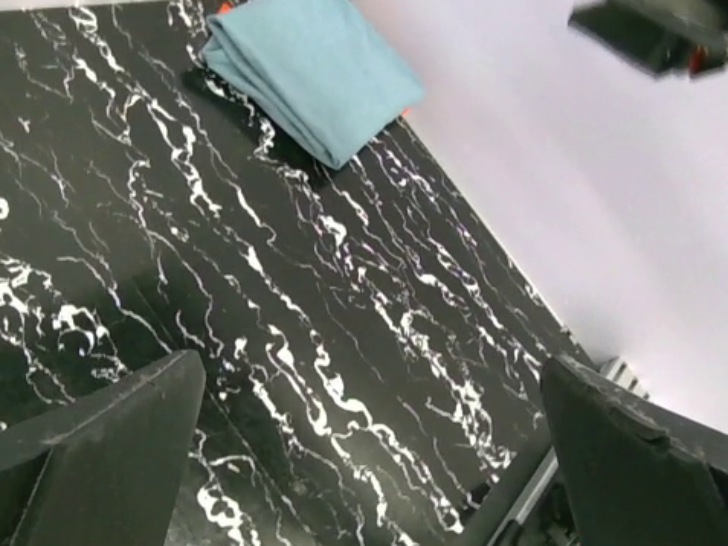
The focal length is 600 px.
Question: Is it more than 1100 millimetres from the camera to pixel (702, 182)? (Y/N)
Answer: N

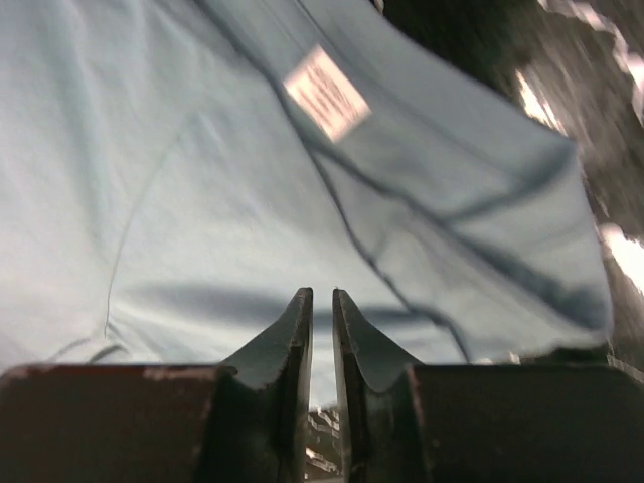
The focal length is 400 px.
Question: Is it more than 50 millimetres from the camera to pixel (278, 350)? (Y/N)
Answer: Y

